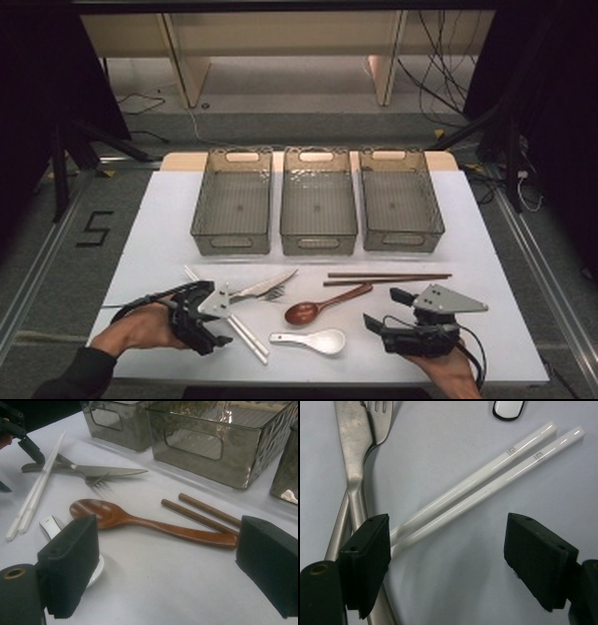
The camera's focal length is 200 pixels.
What is the distance between the camera and the spot at pixel (565,433)? Roughly is fine.

13 centimeters

Where along the depth axis is the tabletop located at (458,587), counting from the camera? Roughly is fine.

12 centimeters

Given 30 centimeters, is the fork located at (381,424) nearer the camera than that? (Y/N)

Y

